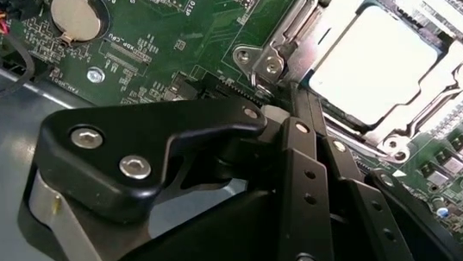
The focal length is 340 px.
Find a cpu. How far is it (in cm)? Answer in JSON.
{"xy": [369, 62], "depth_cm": 14.1}
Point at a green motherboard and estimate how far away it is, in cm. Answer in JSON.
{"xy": [171, 15], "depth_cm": 14.2}
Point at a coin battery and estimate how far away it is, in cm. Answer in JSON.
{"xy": [71, 14], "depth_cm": 13.7}
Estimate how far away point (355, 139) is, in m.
0.17
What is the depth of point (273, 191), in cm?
8.9
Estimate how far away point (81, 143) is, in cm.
7.1
